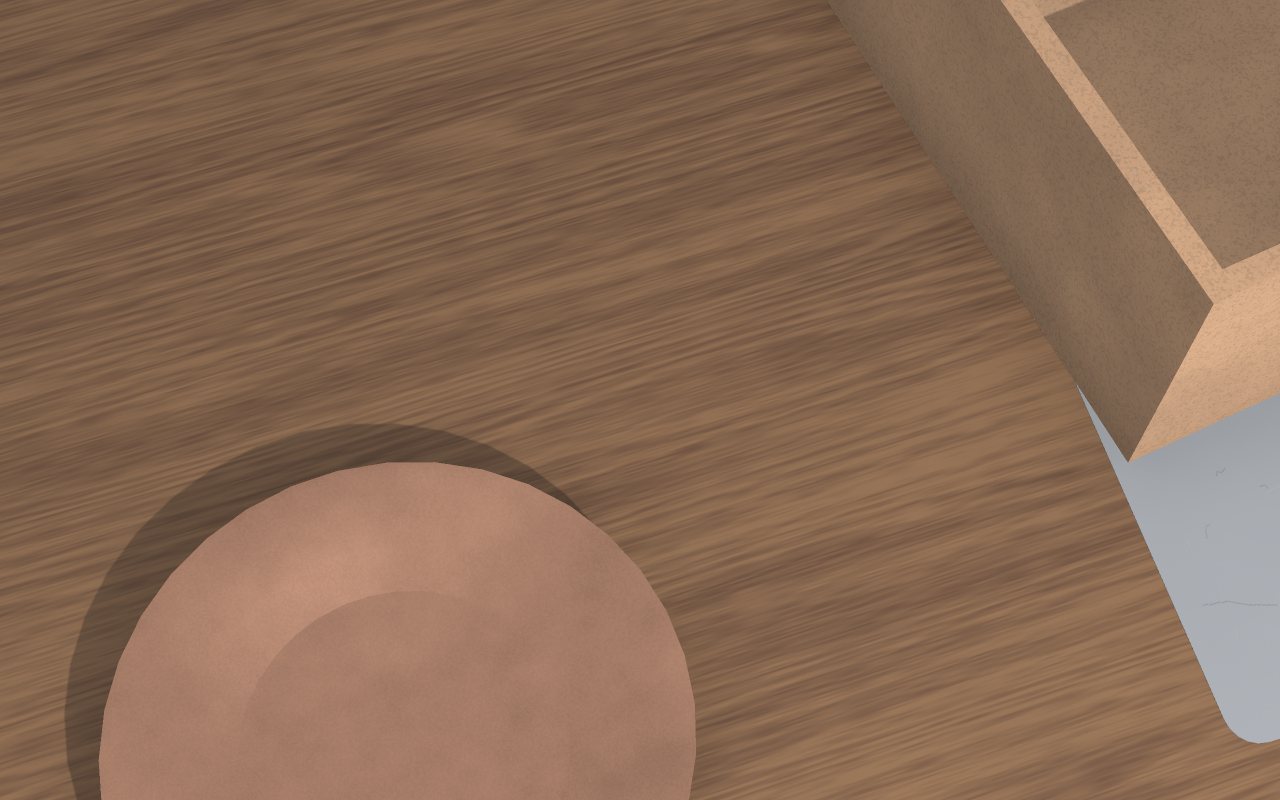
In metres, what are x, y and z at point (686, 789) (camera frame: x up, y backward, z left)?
(-0.130, -0.655, -0.015)

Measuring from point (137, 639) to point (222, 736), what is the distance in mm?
44

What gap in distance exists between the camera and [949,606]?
707 millimetres

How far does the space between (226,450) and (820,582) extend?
0.225 metres

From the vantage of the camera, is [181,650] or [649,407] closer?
[181,650]

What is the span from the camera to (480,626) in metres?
0.698

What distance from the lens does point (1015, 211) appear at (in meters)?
0.737

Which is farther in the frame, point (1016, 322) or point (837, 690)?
point (1016, 322)

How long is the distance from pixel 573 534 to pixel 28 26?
33.1 cm

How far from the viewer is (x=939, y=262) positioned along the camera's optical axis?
2.531ft

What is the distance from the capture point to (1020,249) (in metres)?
0.746

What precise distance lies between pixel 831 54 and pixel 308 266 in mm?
233

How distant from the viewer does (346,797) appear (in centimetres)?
67.0

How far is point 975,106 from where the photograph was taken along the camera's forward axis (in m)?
0.733

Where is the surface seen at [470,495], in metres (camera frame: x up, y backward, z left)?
(-0.034, -0.706, 0.061)

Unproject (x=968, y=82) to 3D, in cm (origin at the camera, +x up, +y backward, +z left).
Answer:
(11.8, -73.0, -12.2)

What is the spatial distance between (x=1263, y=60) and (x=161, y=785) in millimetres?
520

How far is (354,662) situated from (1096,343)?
291 millimetres

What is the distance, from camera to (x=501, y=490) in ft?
2.312

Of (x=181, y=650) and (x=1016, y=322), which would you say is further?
(x=1016, y=322)

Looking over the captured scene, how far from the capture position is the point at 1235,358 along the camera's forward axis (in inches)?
26.94
